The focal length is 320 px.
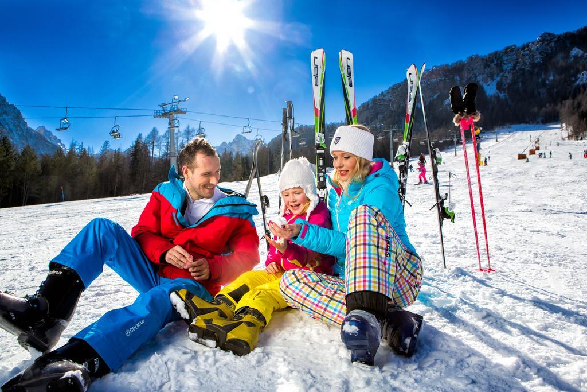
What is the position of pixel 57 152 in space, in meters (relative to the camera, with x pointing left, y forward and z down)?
(30.81, 41.75, -5.68)

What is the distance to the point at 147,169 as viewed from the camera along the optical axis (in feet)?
164

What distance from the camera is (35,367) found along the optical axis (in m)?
1.03

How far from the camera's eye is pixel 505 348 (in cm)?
159

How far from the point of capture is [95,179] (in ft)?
146

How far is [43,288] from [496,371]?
2.02 m

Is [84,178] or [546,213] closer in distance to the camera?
[546,213]

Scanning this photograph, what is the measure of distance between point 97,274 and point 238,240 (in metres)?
0.82

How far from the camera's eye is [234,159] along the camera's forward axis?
6038cm

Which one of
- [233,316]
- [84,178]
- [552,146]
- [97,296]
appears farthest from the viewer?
[84,178]

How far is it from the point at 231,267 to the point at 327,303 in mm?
674

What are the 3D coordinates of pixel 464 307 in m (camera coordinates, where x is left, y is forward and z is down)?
(-1.16, 2.16, 0.76)

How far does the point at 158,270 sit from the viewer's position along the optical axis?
6.76ft

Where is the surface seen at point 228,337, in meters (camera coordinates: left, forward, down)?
(0.29, 1.45, 0.64)

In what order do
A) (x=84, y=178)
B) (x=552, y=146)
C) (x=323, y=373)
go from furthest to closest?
1. (x=84, y=178)
2. (x=552, y=146)
3. (x=323, y=373)

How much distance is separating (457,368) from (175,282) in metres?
1.44

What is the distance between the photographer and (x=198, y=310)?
5.22ft

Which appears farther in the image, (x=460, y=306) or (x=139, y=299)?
(x=460, y=306)

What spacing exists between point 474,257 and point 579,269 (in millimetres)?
903

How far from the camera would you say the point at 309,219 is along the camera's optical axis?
88.7 inches

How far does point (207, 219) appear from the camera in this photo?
2.04m

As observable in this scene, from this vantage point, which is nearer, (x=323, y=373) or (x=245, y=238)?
(x=323, y=373)

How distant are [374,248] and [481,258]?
293 centimetres
